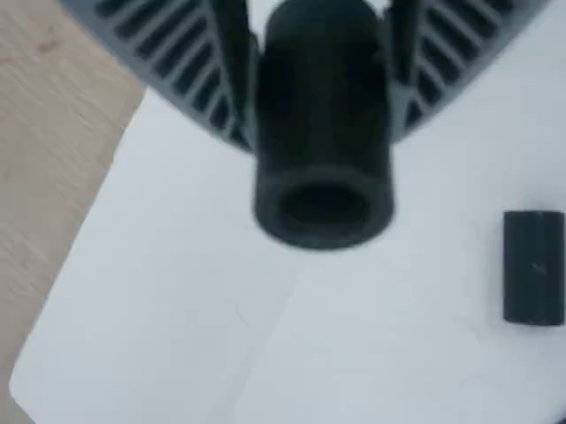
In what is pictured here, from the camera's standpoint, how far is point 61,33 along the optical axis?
25.2cm

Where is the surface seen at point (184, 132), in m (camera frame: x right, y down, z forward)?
(-0.073, -0.054, 0.270)

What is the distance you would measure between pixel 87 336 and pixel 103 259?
0.047m

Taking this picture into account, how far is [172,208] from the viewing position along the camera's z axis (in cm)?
26.4

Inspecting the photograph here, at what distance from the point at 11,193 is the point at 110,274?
0.074 meters

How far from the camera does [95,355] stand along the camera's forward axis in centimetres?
24.5

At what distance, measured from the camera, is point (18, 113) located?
0.794 ft

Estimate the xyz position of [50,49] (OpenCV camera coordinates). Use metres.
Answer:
(-0.151, -0.102, 0.249)

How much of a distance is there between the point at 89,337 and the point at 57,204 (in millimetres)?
84

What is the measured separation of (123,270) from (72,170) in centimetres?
7.0

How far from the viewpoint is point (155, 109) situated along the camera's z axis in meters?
0.265

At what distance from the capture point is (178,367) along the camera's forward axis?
25.7 cm

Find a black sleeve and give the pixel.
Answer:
(323, 199)

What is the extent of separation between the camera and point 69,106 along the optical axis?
0.250 m

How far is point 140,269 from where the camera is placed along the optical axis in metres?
0.257
